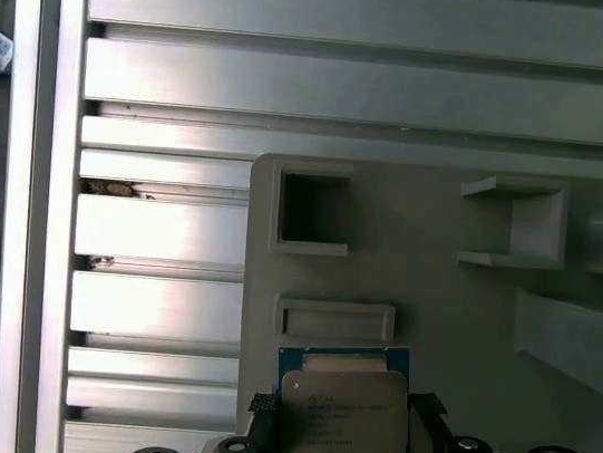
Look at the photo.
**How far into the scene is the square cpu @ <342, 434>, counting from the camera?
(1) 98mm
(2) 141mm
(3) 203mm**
2

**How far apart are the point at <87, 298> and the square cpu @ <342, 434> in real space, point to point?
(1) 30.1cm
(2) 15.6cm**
2

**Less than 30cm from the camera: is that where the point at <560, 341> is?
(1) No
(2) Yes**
2

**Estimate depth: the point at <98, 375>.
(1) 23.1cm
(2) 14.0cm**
1

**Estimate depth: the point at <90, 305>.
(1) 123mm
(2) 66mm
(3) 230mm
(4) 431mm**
3

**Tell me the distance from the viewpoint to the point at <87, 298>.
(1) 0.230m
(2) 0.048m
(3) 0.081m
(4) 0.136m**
1

